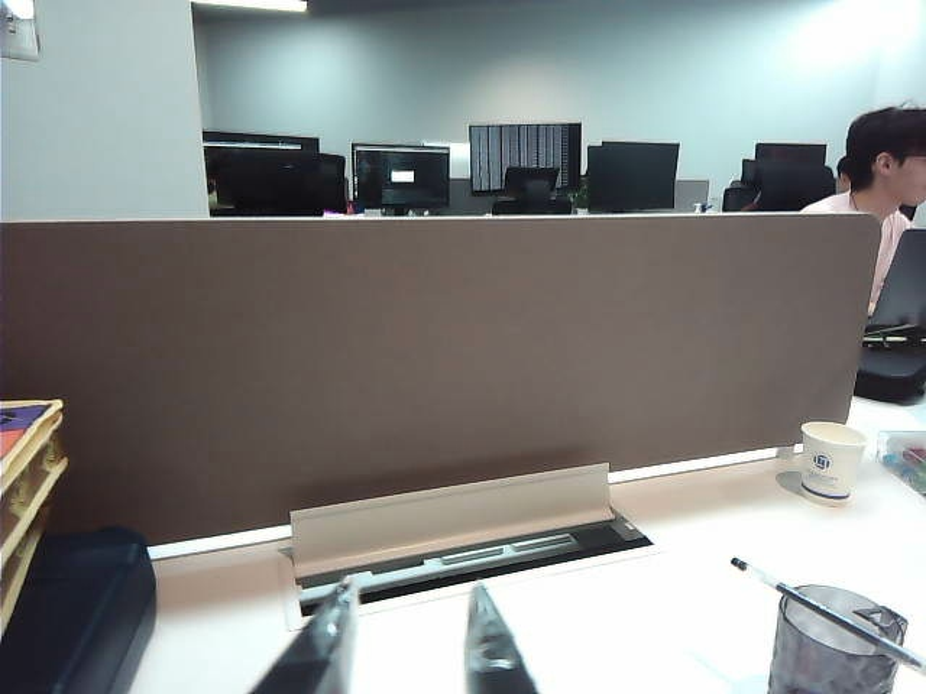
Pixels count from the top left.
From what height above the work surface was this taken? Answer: The camera is at 414 mm.
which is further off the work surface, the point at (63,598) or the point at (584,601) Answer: It's the point at (63,598).
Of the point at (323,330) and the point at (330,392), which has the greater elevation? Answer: It's the point at (323,330).
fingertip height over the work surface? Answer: The drop is 349 mm.
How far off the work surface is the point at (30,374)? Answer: It's 209 mm up.
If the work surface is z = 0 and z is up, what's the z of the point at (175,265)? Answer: Its height is 299 mm.
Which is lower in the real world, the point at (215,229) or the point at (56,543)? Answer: It's the point at (56,543).
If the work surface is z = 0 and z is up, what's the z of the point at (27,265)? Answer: It's 304 mm up.
